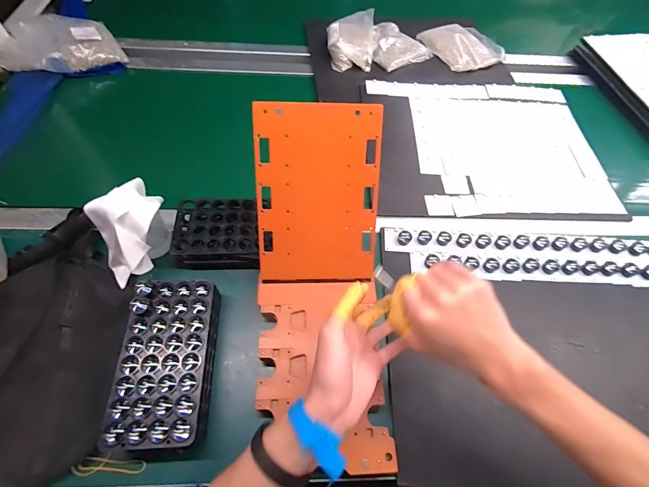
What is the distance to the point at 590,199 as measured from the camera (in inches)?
24.20

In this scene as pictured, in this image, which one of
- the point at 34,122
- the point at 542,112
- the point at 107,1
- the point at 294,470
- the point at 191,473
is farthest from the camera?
the point at 107,1

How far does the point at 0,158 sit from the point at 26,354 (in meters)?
0.415

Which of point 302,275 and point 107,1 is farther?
point 107,1

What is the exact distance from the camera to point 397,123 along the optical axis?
67.5 centimetres

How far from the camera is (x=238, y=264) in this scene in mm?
512

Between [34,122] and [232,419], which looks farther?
[34,122]

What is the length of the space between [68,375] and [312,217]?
383 millimetres

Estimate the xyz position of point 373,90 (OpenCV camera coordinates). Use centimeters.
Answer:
(10.9, -34.3, 73.2)

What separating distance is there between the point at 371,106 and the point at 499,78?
1.864 ft

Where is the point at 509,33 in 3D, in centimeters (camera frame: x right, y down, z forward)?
(83.3, -94.4, 146.7)

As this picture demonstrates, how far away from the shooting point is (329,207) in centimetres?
43.8

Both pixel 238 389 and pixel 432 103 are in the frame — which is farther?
pixel 432 103

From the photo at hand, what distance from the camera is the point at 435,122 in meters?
0.702

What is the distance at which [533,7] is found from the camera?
137.2 cm

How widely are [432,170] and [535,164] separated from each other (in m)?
0.216

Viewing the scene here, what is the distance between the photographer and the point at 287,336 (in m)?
0.437

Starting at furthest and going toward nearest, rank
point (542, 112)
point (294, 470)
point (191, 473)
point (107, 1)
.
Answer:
point (107, 1) > point (542, 112) > point (191, 473) > point (294, 470)

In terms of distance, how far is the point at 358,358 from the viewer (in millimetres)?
338

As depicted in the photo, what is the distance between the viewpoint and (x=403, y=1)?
153.1 cm

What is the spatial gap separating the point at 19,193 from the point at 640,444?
101.2cm

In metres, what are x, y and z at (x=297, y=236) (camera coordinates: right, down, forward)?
(-0.037, -0.009, 0.449)
